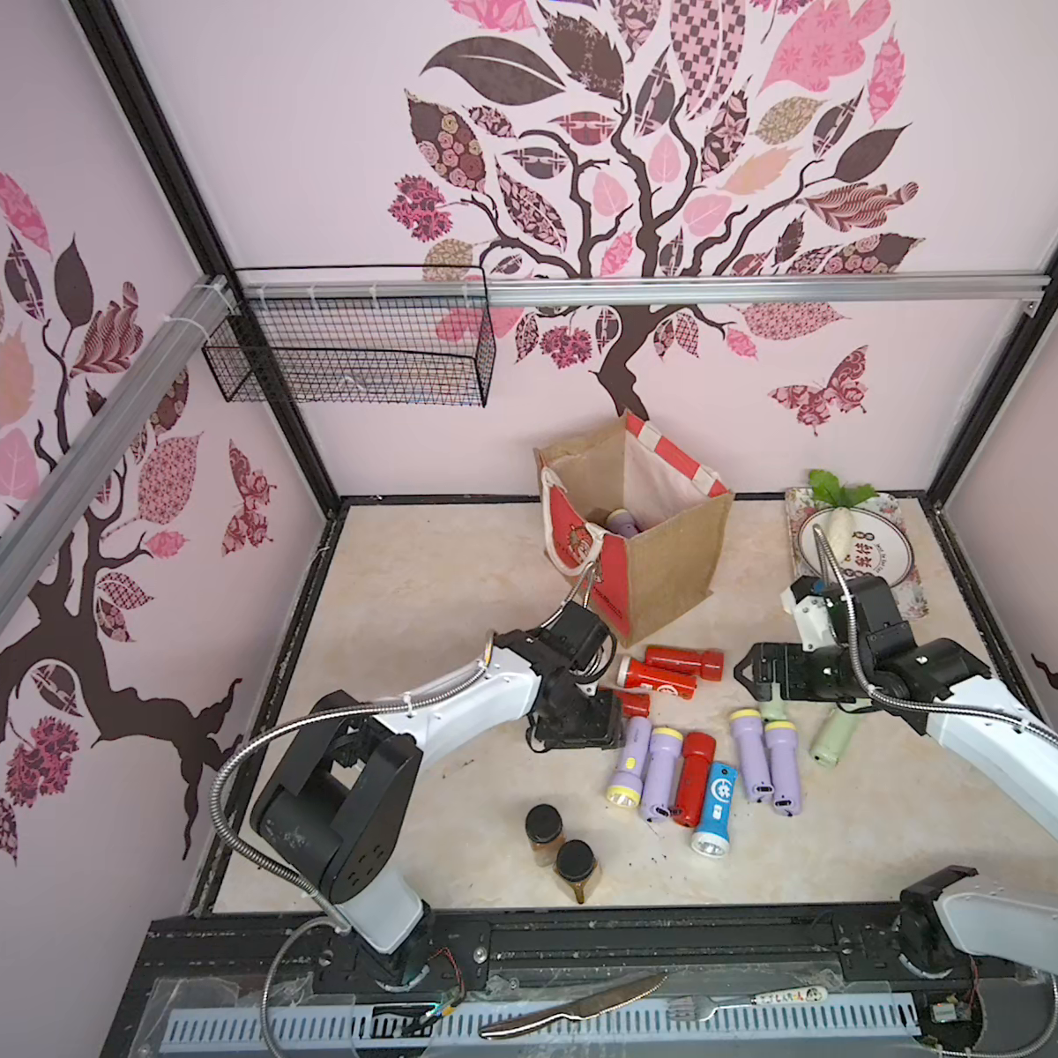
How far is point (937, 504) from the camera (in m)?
1.27
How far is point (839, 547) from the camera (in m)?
1.10
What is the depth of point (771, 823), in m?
0.85
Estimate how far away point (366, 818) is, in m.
0.45
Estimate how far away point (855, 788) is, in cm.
88.3
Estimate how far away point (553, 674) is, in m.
0.65
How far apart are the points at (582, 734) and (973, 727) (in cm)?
42.8
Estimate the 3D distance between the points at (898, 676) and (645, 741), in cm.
40.4
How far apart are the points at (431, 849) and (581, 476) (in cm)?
58.3
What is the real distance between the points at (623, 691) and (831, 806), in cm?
32.7
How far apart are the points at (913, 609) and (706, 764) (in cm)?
46.9
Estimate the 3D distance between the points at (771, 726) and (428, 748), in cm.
55.0
